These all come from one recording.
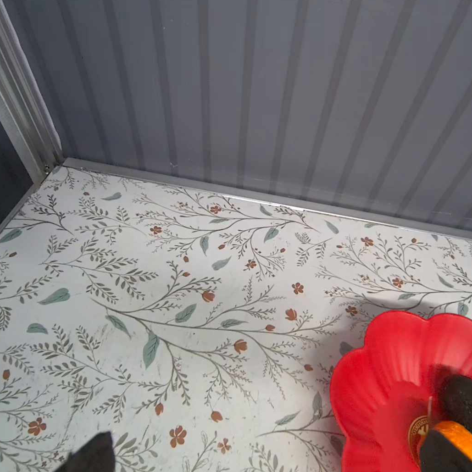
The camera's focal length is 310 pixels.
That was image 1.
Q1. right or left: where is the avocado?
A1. right

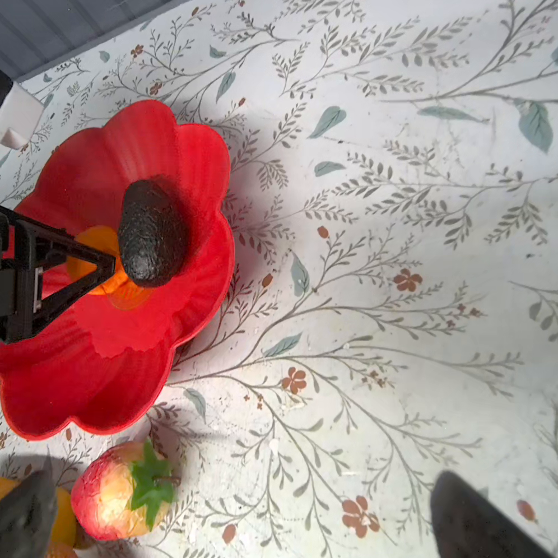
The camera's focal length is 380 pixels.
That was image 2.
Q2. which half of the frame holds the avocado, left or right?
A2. left

